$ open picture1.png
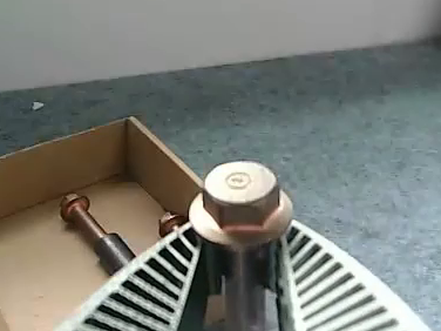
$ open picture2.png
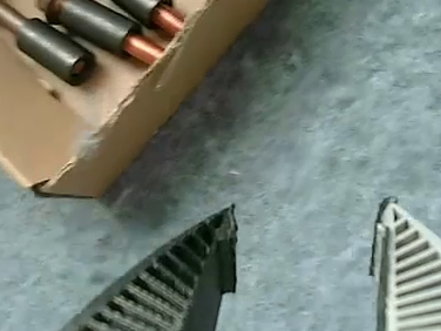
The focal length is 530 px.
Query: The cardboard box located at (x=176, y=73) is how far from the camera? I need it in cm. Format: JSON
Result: {"result_cm": 21.2}
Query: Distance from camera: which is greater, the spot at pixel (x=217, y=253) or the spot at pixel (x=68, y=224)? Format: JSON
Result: {"result": "spot at pixel (x=68, y=224)"}
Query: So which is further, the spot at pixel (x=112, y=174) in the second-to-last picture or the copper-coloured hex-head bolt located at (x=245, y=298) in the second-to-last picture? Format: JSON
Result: {"result": "spot at pixel (x=112, y=174) in the second-to-last picture"}
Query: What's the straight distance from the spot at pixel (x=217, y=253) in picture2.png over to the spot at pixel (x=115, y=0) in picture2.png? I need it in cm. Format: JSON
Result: {"result_cm": 16.3}
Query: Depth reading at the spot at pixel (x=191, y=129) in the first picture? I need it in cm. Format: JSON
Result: {"result_cm": 46.5}
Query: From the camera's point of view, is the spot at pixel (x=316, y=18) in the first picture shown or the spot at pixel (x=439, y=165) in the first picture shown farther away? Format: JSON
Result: {"result": "spot at pixel (x=316, y=18) in the first picture shown"}
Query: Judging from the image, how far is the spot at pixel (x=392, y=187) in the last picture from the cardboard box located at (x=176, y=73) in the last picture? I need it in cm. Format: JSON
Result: {"result_cm": 10.0}
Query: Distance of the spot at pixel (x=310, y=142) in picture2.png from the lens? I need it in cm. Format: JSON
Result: {"result_cm": 22.5}
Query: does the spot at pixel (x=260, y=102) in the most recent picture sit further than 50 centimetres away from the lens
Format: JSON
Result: {"result": false}
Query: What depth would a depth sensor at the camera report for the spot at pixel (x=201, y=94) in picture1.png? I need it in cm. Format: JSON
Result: {"result_cm": 51.0}
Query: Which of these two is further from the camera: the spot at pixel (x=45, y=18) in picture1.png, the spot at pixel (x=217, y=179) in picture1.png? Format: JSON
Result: {"result": "spot at pixel (x=45, y=18) in picture1.png"}
